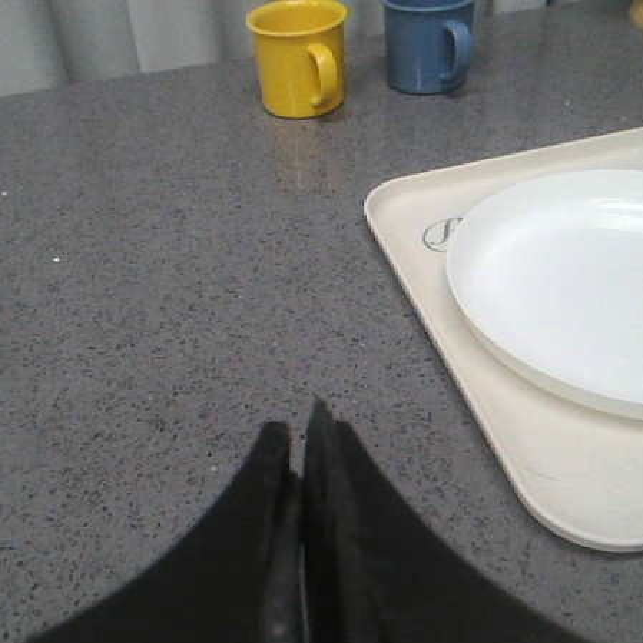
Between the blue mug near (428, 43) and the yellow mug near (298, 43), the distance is 4.1 in.
